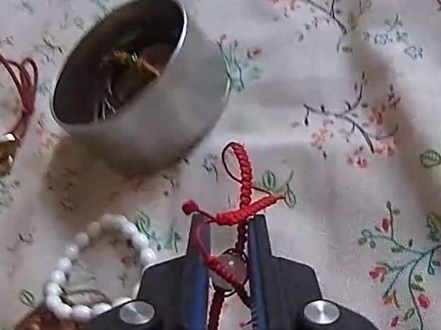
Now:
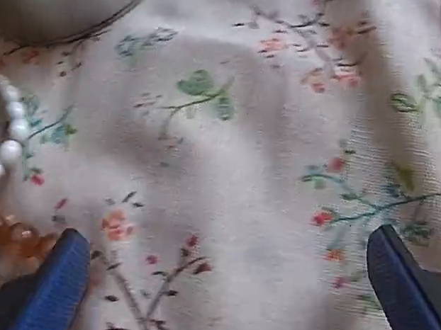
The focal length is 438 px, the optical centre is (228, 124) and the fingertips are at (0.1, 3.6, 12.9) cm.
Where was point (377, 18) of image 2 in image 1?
[401, 89]
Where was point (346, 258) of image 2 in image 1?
[399, 301]
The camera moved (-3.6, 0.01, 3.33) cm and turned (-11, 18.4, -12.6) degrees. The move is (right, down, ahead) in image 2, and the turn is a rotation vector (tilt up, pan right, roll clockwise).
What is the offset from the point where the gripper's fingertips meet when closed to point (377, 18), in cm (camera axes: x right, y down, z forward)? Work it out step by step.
In image 1: (401, 89)
Lens distortion: significant, but it mostly cancels in the depth
Without the rotation = (401, 89) rotated by (11, -18.4, 12.6) degrees = (267, 30)
Shift in x = 267 - 377 = -110 px
Pixels from centre = 267 - 228 = 39 px
Depth = (focal length · move right - pixels from centre · move ahead) / shift = (438 · (-3.6) - 39 · 3.33) / (-110) = (-1576.8 - 129.87) / (-110) = -1706.67 / (-110) = 15.5 cm
Right of the camera ≈ 5.6 cm
Down from the camera ≈ -4.0 cm
From the fingertips = (right, down, depth) - fingertips = (5.6, -4.0, 15.5) - (0.1, 3.6, 12.9) = (5.5, -7.6, 2.6) cm
Would the fingertips close on that exact spot? no
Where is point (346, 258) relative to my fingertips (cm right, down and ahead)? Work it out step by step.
In image 1: (399, 301)
Lens distortion: significant, but it mostly cancels in the depth
Without the rotation = (399, 301) rotated by (11, -18.4, 12.6) degrees = (217, 217)
Shift in x = 217 - 346 = -129 px
Pixels from centre = 217 - 228 = -11 px
Depth = (focal length · move right - pixels from centre · move ahead) / shift = (438 · (-3.6) - (-11) · 3.33) / (-129) = (-1576.8 - (-36.63)) / (-129) = -1540.17 / (-129) = 11.9 cm
Right of the camera ≈ 3.4 cm
Down from the camera ≈ 3.9 cm
From the fingertips = (right, down, depth) - fingertips = (3.4, 3.9, 11.9) - (0.1, 3.6, 12.9) = (3.3, 0.3, -1.0) cm
Would the fingertips close on that exact spot? maybe
